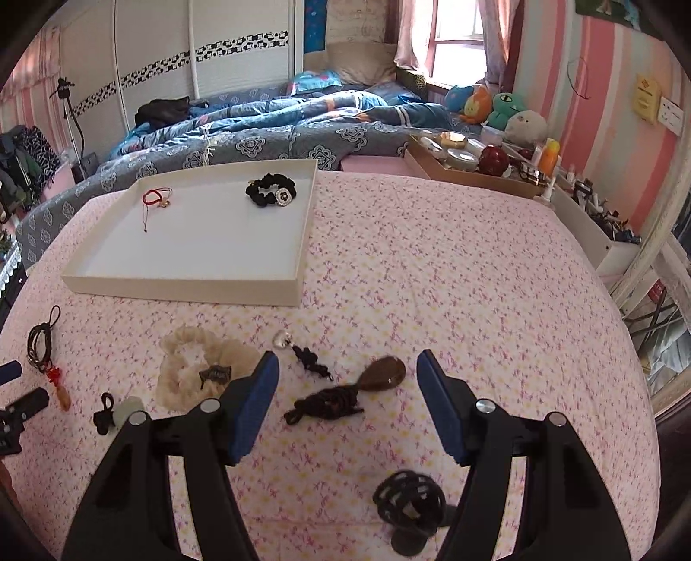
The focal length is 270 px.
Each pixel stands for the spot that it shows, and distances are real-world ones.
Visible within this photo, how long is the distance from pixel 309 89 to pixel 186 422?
2310mm

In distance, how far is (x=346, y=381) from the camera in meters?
0.18

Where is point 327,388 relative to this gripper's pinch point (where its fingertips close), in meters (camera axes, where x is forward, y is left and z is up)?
(0.038, 0.014, -0.033)

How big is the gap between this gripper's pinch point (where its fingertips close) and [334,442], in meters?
0.07

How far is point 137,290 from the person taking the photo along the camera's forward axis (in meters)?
0.21

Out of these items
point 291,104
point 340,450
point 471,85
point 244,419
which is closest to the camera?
point 244,419

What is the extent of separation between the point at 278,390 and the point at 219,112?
1599 mm

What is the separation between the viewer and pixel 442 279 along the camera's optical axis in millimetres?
256

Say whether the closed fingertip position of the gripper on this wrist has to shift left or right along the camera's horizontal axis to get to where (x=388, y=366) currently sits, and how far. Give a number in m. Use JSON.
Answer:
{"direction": "right", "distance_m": 0.029}

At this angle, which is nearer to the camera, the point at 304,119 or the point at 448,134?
the point at 448,134

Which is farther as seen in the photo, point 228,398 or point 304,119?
point 304,119

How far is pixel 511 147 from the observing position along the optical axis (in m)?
0.64

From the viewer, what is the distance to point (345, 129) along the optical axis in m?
0.65

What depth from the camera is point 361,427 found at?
16.1cm

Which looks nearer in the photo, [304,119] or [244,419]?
[244,419]

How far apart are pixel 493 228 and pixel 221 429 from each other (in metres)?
0.37

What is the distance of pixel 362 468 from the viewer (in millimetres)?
142

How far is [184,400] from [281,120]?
126.9cm

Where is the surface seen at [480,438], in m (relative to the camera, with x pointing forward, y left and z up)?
(0.062, -0.040, -0.046)

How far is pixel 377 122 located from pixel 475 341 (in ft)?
2.47

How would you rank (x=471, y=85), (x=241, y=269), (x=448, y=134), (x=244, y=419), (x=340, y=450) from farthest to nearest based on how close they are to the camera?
(x=471, y=85) → (x=448, y=134) → (x=241, y=269) → (x=340, y=450) → (x=244, y=419)

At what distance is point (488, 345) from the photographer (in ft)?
0.68

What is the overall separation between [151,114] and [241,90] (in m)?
0.85

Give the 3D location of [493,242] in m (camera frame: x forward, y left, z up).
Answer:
(0.304, -0.190, 0.053)

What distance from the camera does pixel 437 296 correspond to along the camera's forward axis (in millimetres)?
241

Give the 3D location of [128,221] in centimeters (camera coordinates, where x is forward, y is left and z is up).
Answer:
(30.7, 34.6, 9.8)

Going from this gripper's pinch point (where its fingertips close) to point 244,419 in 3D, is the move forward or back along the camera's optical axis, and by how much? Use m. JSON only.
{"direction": "back", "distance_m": 0.058}
